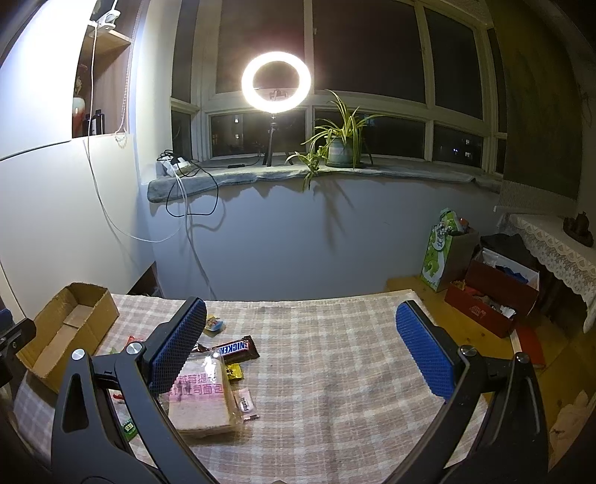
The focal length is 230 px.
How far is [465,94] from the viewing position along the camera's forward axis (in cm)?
123.0

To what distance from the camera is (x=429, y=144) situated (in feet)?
4.604

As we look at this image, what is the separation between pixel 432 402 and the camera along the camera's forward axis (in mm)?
205

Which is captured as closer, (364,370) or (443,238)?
(364,370)

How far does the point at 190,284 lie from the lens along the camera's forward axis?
866 millimetres

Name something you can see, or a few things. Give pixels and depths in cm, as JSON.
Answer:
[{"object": "checked tablecloth", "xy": [335, 372], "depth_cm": 27.8}, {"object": "bread packet", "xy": [203, 398], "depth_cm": 19.3}]

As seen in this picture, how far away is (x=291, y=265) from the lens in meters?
0.845

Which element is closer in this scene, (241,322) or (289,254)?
(241,322)

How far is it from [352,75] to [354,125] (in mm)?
909

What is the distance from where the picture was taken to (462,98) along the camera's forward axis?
1248 millimetres

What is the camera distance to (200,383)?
0.209m

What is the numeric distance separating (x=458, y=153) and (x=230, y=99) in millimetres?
1742

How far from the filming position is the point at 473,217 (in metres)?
0.814

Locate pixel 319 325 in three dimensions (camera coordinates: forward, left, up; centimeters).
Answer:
(36.8, -3.3, -15.4)

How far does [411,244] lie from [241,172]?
2.276ft

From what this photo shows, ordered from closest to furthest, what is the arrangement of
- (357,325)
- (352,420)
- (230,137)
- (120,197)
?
(352,420)
(357,325)
(120,197)
(230,137)

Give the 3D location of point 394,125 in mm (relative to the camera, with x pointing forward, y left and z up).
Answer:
(1384, -667, 770)

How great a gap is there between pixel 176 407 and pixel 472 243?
1.029 m
